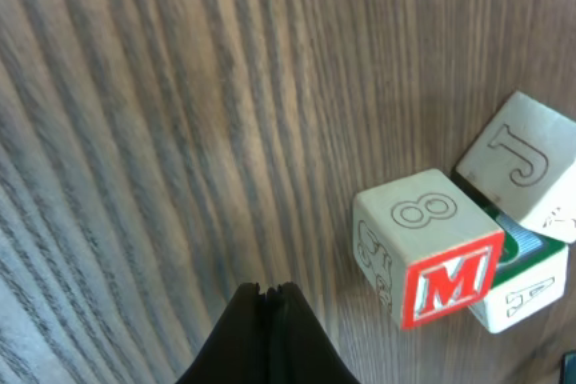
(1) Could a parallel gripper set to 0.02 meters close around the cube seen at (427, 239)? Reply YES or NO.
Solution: NO
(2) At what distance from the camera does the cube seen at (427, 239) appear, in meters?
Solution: 0.113
